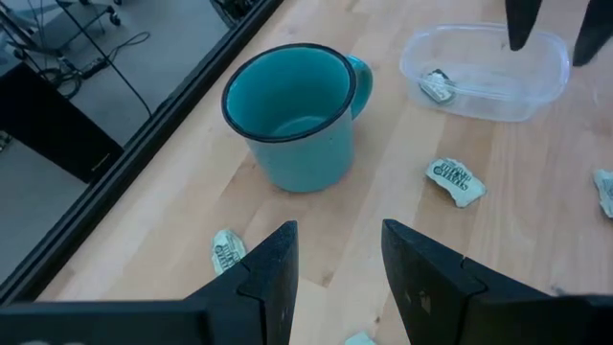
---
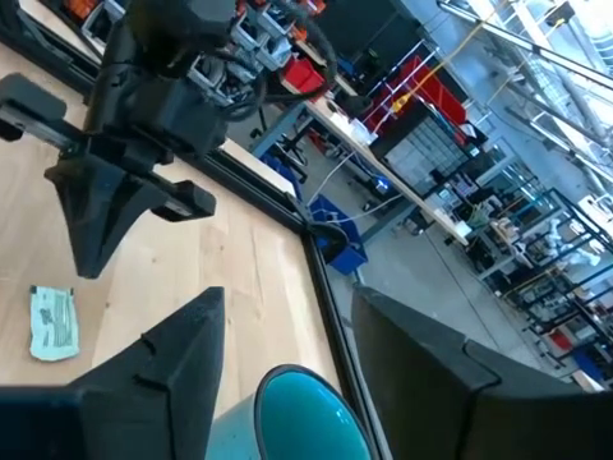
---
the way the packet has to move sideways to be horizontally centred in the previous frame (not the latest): left.
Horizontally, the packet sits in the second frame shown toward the left.
